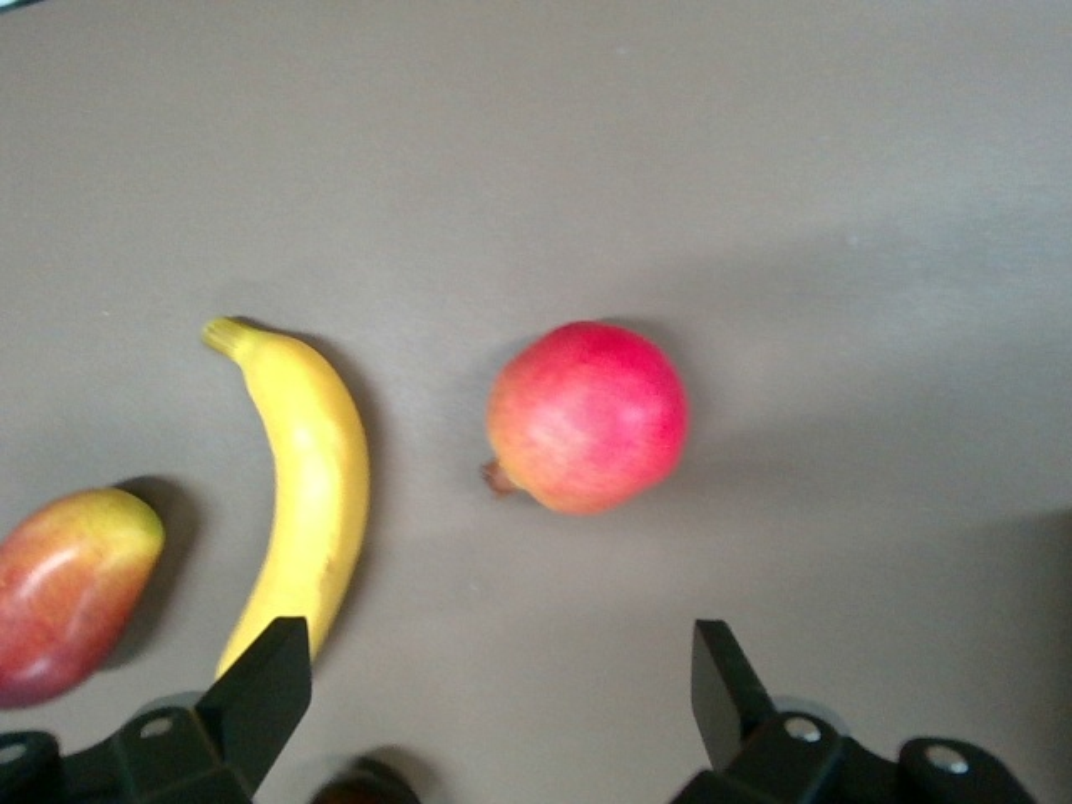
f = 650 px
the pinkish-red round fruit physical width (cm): 7.7
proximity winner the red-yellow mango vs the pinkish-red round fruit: pinkish-red round fruit
